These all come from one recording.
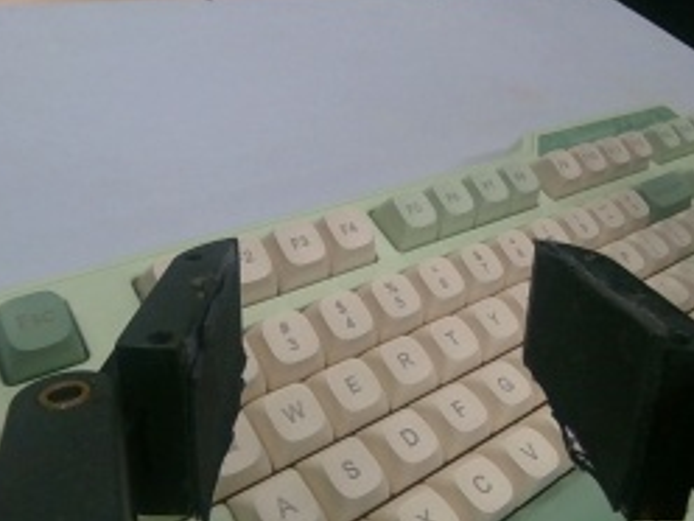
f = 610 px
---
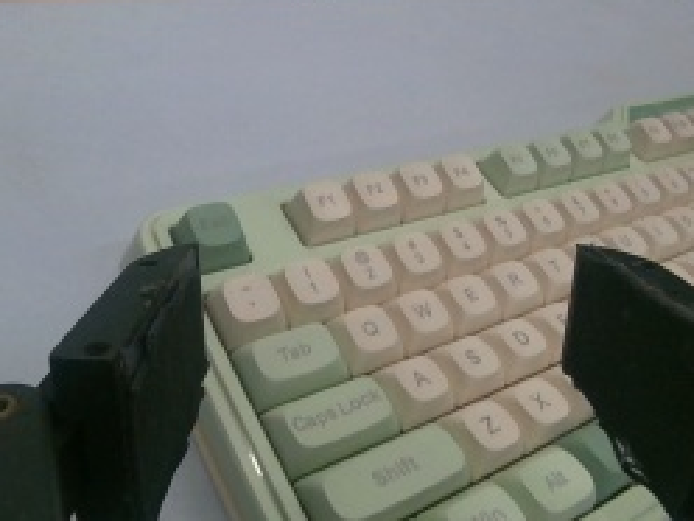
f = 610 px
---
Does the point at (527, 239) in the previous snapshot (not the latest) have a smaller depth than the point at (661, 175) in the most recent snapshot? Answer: Yes.
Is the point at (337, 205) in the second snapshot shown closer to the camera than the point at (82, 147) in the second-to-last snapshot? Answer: Yes.
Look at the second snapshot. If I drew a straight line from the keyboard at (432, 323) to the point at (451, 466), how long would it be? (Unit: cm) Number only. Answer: 4.4
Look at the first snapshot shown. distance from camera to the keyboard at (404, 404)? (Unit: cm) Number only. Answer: 16.7
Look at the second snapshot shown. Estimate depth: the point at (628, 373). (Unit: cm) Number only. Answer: 9.0
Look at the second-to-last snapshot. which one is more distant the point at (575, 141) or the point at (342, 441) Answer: point at (575, 141)
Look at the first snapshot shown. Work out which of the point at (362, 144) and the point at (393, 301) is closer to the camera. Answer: point at (393, 301)
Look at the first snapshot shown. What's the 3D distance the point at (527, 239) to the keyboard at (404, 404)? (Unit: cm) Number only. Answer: 8.5
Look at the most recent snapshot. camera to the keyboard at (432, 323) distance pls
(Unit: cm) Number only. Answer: 17.6
